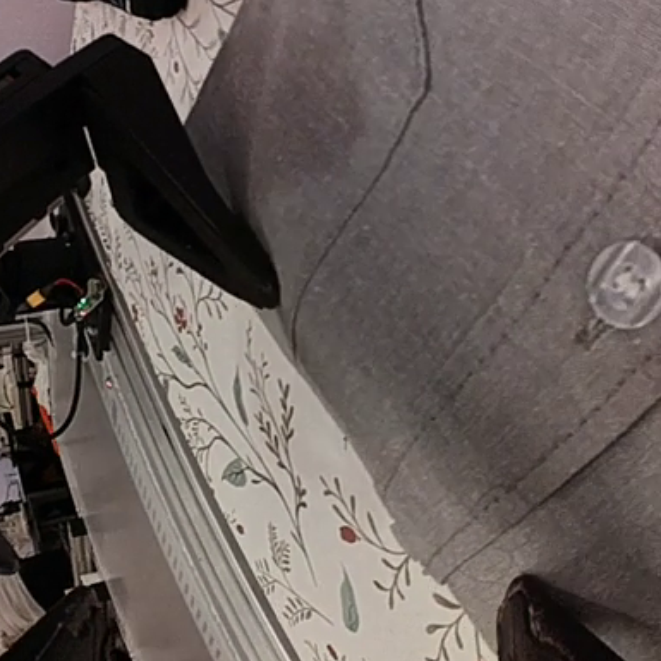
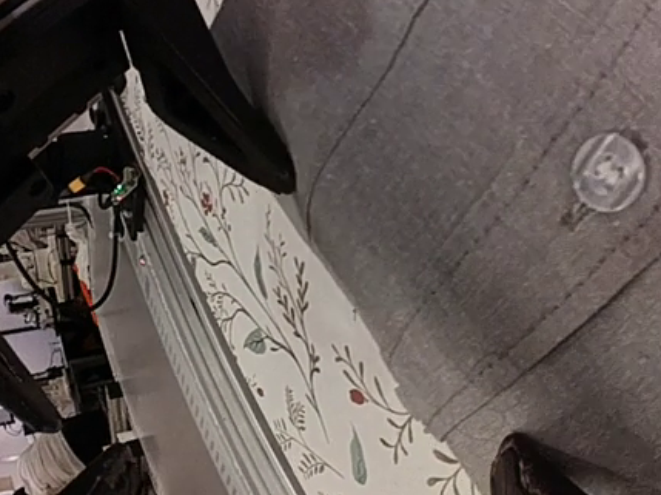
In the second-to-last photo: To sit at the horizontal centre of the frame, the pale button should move left.
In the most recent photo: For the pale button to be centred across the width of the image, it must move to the left.
